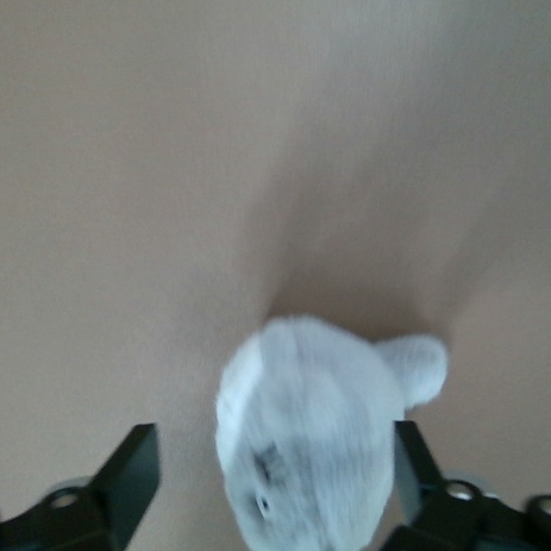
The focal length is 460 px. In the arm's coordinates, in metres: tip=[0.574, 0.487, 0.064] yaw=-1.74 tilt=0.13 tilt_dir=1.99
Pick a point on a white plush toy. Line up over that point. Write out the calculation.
White plush toy: pixel (310, 438)
Where the gripper would land: (275, 434)
Gap right in the picture ≈ 0.013 m
Gap up in the picture ≈ 0.003 m
Picture right, in the arm's axes = (cos(yaw), sin(yaw)) = (cos(-1.74), sin(-1.74)) = (-0.168, -0.986)
Picture up, in the arm's axes = (-sin(yaw), cos(yaw)) = (0.986, -0.168)
Move = gap right * picture right + gap up * picture up = 0.013 * (-0.168, -0.986) + 0.003 * (0.986, -0.168) = (0.001, -0.013) m
Target = tip + move = (0.574, 0.487) + (0.001, -0.013) = (0.575, 0.474) m
Distance to move = sqrt(0.001^2 + (-0.013)^2) = 0.013 m
Lined up to begin with (within 0.02 m)? 0.013 < 0.02, so yes
